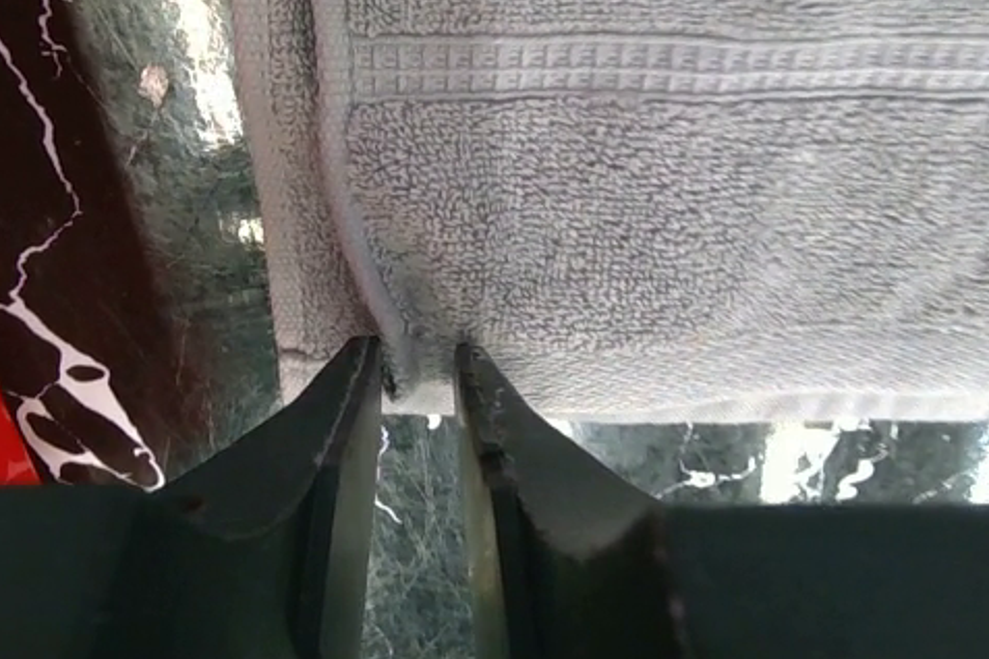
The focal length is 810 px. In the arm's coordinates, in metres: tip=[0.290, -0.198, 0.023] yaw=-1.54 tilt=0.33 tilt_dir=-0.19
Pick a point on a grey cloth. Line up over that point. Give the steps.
Grey cloth: at (666, 71)
Where the gripper would land: (414, 329)
Error right in the picture ~ 0.041 m
Error up in the picture ~ 0.053 m
Picture right, in the arm's axes = (cos(yaw), sin(yaw)) = (cos(-1.54), sin(-1.54)) = (0.031, -1.000)
Picture up, in the arm's axes = (-sin(yaw), cos(yaw)) = (1.000, 0.031)
Move = error right * picture right + error up * picture up = 0.041 * (0.031, -1.000) + 0.053 * (1.000, 0.031) = (0.054, -0.039) m
Goal = tip + move = (0.290, -0.198) + (0.054, -0.039) = (0.344, -0.237) m
Length of the move = sqrt(0.054**2 + (-0.039)**2) = 0.067 m
Lined up before the move (within 0.02 m)? 0.067 >= 0.02, so no
